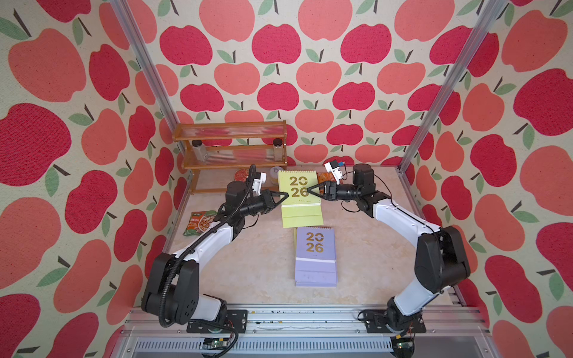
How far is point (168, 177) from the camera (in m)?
1.025
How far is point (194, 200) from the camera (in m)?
1.094
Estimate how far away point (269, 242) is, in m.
0.947
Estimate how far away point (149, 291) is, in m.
0.439
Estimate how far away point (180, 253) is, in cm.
47.6
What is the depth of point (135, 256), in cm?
79.8
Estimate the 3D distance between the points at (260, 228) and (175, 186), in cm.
48.7
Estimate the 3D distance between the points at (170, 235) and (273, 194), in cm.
58.9
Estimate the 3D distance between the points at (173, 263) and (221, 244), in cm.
14.0
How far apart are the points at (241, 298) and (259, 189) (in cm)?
41.5
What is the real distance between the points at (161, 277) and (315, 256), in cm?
54.0
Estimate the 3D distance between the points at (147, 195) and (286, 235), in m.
0.586
